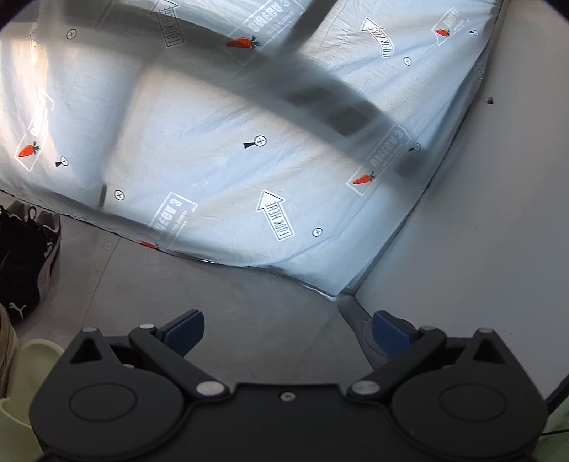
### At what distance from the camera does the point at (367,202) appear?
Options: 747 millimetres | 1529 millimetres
747 millimetres

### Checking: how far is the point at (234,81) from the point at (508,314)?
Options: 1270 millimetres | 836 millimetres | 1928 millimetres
836 millimetres

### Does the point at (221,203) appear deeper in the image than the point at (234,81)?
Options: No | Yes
Yes

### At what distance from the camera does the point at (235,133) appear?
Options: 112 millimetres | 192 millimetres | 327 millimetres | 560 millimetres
560 millimetres

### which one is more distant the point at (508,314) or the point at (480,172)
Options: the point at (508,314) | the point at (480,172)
the point at (480,172)

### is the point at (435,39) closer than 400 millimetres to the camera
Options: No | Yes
No

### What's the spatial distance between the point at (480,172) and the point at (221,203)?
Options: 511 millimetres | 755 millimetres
755 millimetres

